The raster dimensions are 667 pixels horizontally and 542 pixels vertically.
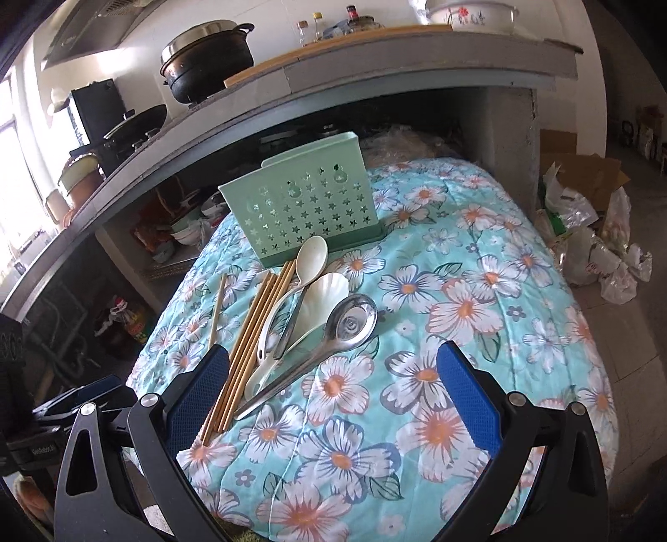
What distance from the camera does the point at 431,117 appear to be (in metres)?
0.75

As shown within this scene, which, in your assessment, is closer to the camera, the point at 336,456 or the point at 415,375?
the point at 336,456

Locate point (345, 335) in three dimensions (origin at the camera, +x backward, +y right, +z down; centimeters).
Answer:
(-24.3, 1.4, 5.8)

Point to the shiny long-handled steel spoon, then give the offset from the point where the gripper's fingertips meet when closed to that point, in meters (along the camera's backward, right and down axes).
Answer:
[333,337], offset (-0.116, 0.002, 0.024)

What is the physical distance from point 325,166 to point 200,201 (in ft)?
2.62

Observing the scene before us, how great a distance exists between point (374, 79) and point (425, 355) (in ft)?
1.45

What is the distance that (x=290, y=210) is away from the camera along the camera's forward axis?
12.61 inches

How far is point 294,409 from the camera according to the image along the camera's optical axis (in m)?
0.20

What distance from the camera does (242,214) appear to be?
0.32m

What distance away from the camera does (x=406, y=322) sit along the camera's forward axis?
228 millimetres

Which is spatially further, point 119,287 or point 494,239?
point 119,287

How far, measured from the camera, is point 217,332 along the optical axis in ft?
0.99

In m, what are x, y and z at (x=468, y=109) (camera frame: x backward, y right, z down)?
(-0.477, 0.348, -0.417)

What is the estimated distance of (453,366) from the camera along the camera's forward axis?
9.4 centimetres

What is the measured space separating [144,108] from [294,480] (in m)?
1.55

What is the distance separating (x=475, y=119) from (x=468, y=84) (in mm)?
152

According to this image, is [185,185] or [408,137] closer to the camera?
[408,137]

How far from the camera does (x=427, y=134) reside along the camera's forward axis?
23.62 inches
